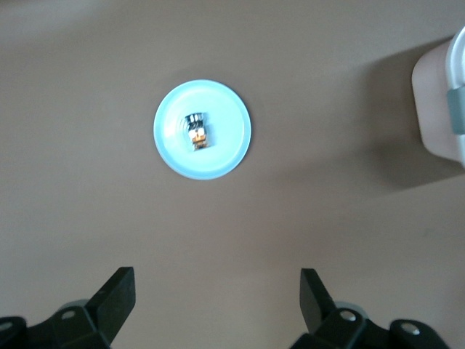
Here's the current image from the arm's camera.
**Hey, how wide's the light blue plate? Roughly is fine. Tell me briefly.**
Somewhere near 18 centimeters.

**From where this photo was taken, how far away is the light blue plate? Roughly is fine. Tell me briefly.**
Looks like 54 centimeters.

